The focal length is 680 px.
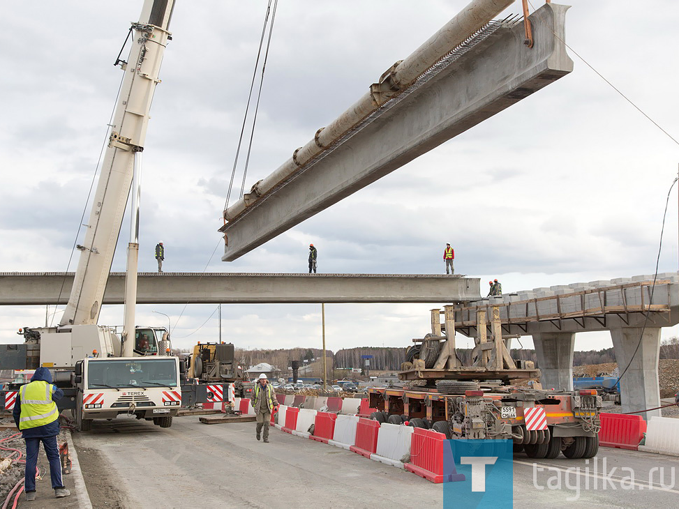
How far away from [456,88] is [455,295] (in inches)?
1057

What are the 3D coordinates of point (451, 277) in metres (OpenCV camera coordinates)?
(6.09, 1.24, 36.88)

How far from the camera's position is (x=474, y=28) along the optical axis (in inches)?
374

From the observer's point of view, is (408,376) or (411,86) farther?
(408,376)

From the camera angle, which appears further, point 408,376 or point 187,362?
point 187,362

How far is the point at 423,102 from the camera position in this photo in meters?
11.6

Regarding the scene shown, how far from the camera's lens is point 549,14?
9.00 meters

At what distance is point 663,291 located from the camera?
22877 mm

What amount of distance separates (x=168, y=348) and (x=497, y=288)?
22183 mm

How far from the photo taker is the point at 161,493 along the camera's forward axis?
9270 mm

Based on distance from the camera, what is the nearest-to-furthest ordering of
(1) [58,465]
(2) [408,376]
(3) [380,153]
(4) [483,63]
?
(1) [58,465] < (4) [483,63] < (3) [380,153] < (2) [408,376]

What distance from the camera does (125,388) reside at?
16.4m

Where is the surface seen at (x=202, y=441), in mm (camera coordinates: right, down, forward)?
(-3228, 4383, 15862)

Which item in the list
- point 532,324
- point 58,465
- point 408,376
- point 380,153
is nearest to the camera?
point 58,465

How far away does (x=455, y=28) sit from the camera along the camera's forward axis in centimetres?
964

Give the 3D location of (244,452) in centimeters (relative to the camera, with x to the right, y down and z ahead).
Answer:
(-192, 401, 1368)

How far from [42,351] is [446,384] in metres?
11.2

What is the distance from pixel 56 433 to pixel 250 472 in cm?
343

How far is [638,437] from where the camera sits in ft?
45.5

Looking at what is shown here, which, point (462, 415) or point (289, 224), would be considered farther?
point (289, 224)

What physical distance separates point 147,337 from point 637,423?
43.2 ft

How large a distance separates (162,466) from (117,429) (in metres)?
7.45

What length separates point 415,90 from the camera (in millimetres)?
11502
